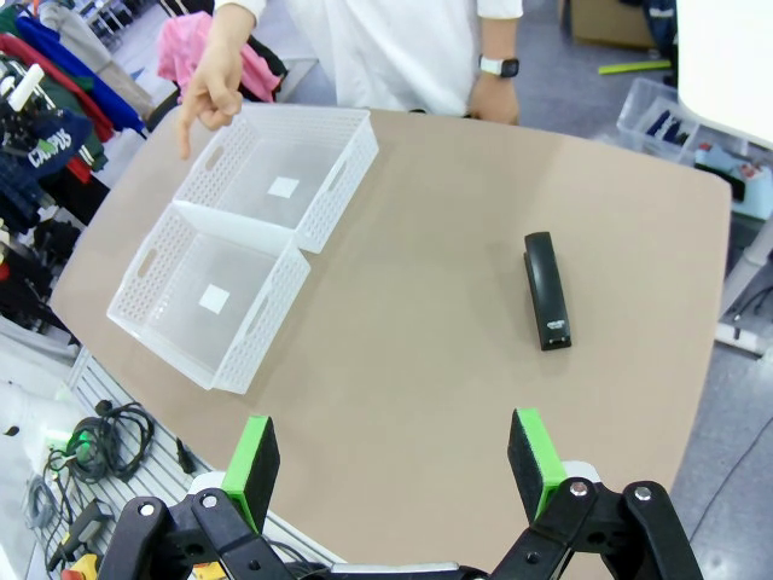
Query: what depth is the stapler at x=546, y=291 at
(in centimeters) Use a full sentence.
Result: The estimated depth of the stapler at x=546, y=291 from the camera is 42.0 centimeters.
